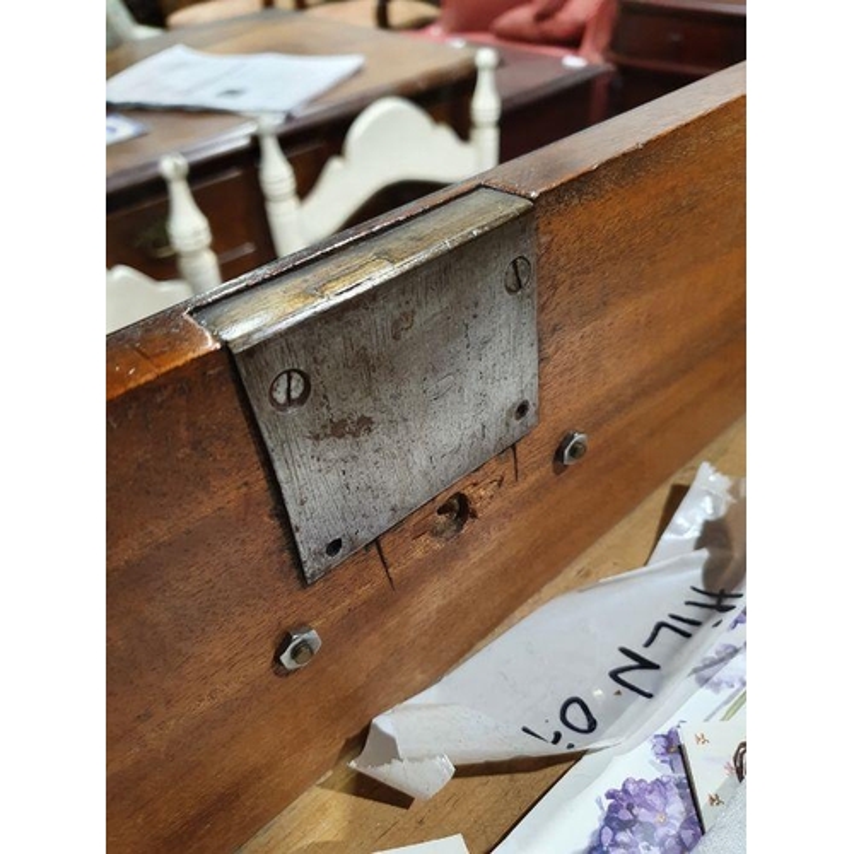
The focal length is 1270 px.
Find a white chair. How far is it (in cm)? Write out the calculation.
Pixel: (376, 161)
Opposite edges: (267, 209), (499, 106)
Apparent span = √((499 - 267)² + (209 - 106)²) = 254 px
Actual span ≈ 39.7 cm
Distance = focal length × actual span / apparent span = 1270 × 39.7 / 254 = 198.5 cm
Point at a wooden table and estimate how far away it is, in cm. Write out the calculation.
Pixel: (236, 142)
Opposite edges: (106, 217), (472, 50)
Apparent span = √((472 - 106)² + (217 - 50)²) = 402 px
Actual span ≈ 68.6 cm
Distance = focal length × actual span / apparent span = 1270 × 68.6 / 402 = 216.7 cm
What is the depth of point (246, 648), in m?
1.14
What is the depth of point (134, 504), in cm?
103.6
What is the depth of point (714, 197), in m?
1.34
